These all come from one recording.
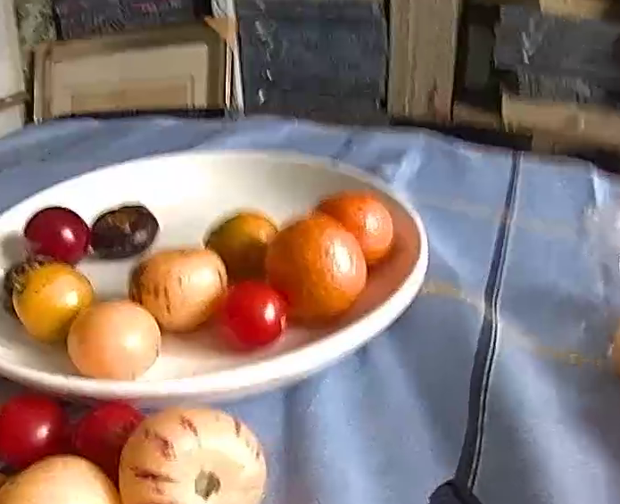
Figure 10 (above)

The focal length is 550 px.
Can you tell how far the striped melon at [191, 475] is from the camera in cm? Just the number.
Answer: 14.9
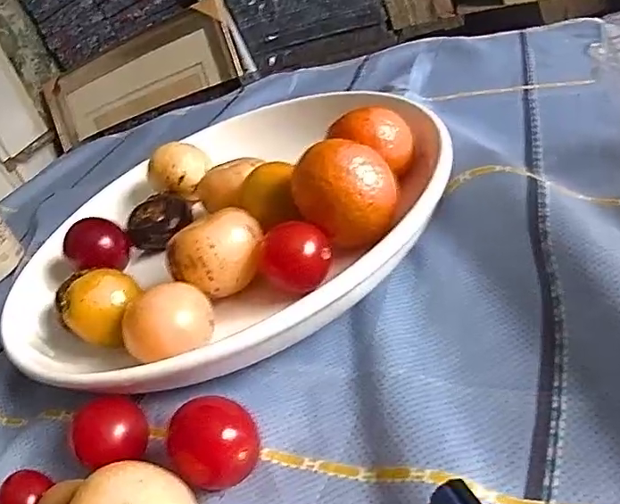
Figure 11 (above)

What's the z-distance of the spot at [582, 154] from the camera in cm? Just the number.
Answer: 26.7
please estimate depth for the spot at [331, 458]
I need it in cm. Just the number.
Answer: 17.0
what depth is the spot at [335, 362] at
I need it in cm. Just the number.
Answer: 20.7
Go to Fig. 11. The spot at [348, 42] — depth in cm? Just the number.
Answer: 136.1
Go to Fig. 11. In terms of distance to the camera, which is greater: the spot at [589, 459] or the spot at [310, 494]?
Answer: spot at [310, 494]
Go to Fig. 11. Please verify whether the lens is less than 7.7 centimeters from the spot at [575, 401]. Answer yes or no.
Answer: No
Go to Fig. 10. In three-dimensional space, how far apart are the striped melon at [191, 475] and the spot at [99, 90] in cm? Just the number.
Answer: 151.5
